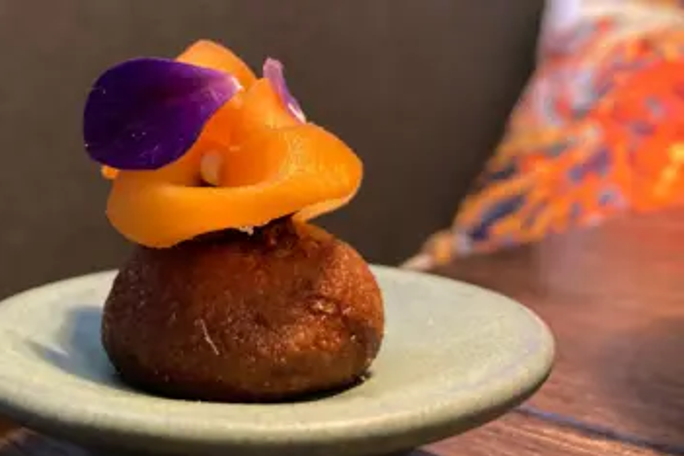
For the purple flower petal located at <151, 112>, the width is 1.8 cm.
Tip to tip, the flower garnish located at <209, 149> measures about 4.6 cm.
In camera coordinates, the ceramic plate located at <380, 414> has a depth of 22.6 cm.
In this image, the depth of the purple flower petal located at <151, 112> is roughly 25.0 cm.
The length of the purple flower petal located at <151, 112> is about 2.7 cm.
